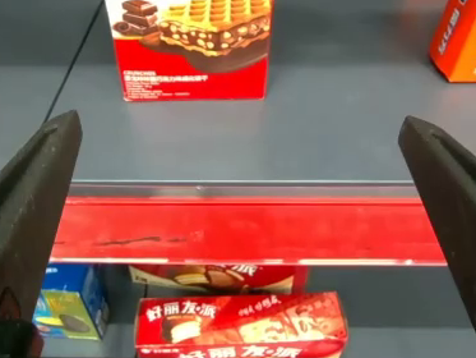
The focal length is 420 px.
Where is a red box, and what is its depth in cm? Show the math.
Location: (241, 325)
Endpoints: (135, 326), (346, 326)
Size in the image = 346 - 135 = 211 px
Actual size: about 25.3 cm
Depth = focal length * actual size / size in the image = 420 * 25.3 / 211 = 50.4 cm
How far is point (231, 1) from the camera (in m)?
0.250
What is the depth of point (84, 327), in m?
0.553
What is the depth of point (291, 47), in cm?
34.4
